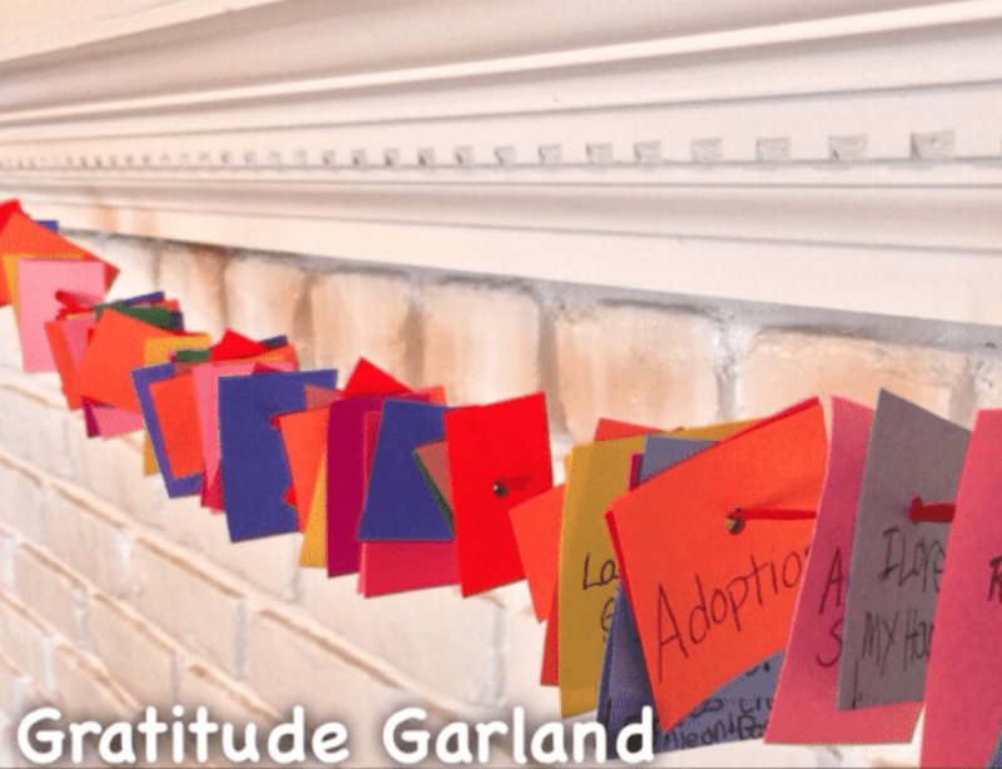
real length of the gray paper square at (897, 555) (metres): 0.078
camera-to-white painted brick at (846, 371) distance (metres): 0.478
